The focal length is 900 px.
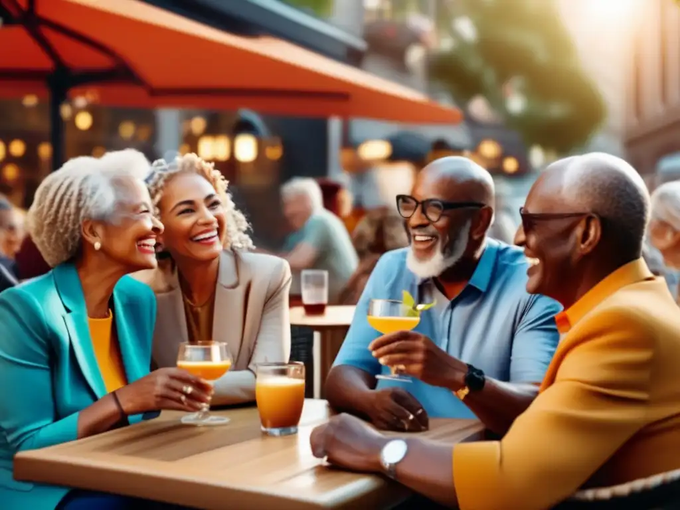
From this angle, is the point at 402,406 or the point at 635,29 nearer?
the point at 402,406

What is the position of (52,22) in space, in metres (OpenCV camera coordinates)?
(-1.43, -1.15, 4.45)

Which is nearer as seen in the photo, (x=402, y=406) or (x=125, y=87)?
(x=402, y=406)

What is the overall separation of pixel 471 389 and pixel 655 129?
16559 millimetres

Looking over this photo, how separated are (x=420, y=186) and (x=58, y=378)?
3.81ft

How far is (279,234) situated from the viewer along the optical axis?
36.9 feet

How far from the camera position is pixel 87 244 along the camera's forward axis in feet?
8.05

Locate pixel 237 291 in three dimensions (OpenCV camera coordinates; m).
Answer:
(-0.30, 0.11, 2.66)

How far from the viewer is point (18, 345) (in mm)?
2139

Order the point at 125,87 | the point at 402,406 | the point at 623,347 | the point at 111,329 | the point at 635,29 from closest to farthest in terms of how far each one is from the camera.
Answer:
the point at 623,347
the point at 402,406
the point at 111,329
the point at 125,87
the point at 635,29

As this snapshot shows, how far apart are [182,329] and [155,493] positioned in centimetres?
99

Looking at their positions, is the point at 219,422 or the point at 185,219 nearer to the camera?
the point at 219,422

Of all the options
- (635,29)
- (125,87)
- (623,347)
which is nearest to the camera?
(623,347)

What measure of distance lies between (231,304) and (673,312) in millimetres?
1378

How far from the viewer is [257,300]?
266 centimetres

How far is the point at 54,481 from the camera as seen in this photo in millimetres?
1815

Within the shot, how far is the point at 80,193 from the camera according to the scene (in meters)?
2.47

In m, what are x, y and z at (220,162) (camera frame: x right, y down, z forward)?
(-0.44, -0.34, 3.28)

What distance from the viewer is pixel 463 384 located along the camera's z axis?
201 centimetres

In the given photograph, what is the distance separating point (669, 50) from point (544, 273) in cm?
1658

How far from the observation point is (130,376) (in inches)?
95.0

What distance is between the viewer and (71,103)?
30.9 ft

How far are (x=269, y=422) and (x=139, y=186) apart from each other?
2.76 ft
